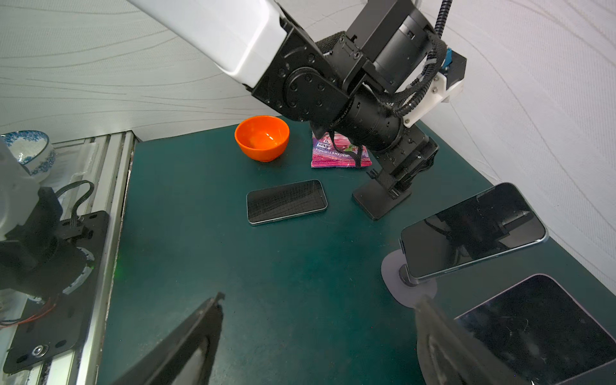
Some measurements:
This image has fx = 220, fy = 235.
Determine the axial distance between the fingertips and the purple candy pouch.
A. 651 mm B. 396 mm C. 242 mm D. 147 mm
B
Could you estimate how far the round-footed holder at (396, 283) is from the fingertips of the gripper?
A. 575 mm B. 1150 mm C. 287 mm
C
Along the approach axis only, how far from the fingertips to the orange bowl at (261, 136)?
A. 164 mm B. 425 mm C. 264 mm D. 685 mm
B
Horizontally speaking, is the orange bowl right of the tool tip?
A. Yes B. No
B
